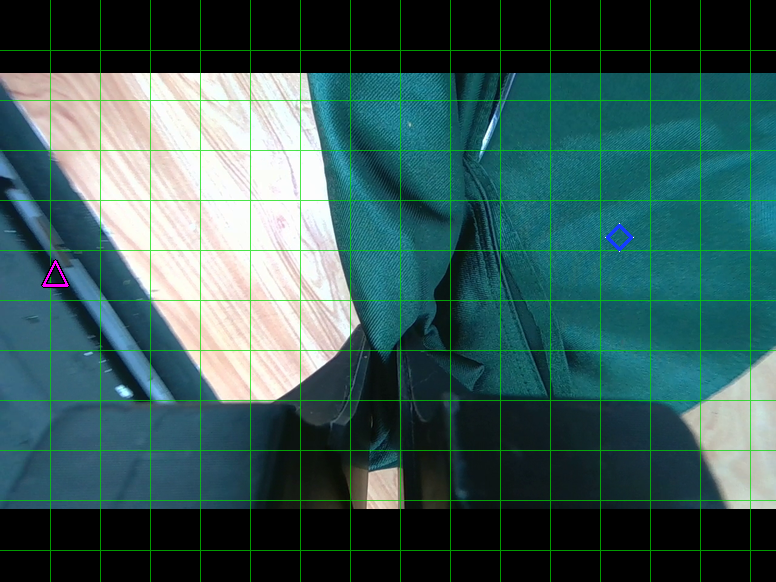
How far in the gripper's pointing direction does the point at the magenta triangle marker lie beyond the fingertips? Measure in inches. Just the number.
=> 1.7
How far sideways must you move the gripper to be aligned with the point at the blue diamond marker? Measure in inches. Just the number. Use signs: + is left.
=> -3.5
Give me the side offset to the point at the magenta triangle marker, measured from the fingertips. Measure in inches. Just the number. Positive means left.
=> +6.3
